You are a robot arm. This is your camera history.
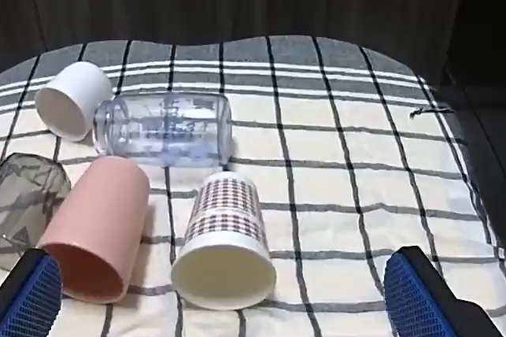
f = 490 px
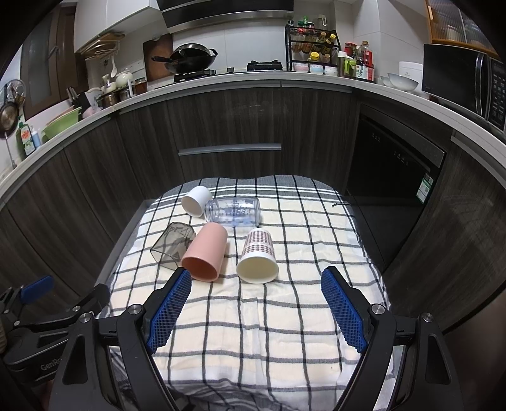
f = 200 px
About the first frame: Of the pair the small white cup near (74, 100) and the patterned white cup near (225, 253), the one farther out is the small white cup.
